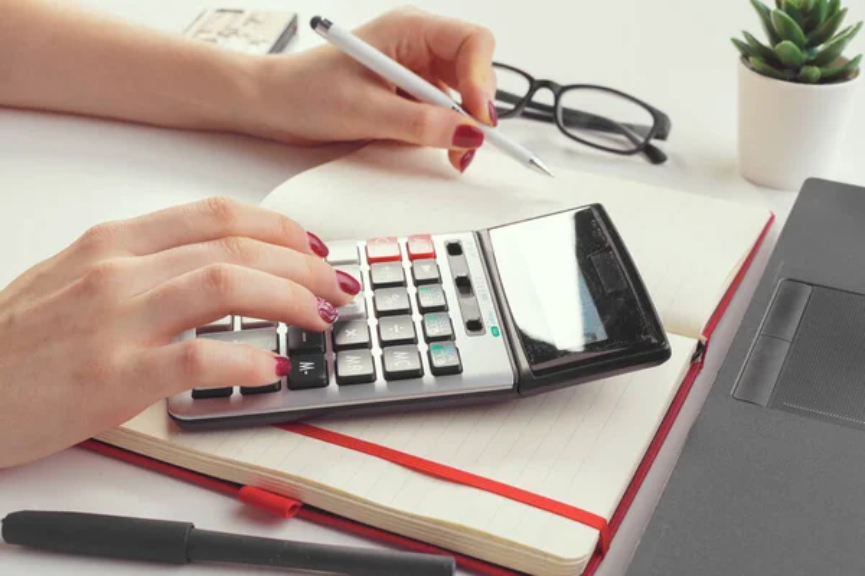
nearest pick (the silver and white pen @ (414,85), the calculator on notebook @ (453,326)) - The calculator on notebook
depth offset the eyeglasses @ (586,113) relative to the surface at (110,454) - 21.6 cm
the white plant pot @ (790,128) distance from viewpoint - 70.5 cm
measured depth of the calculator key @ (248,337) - 57.4 cm
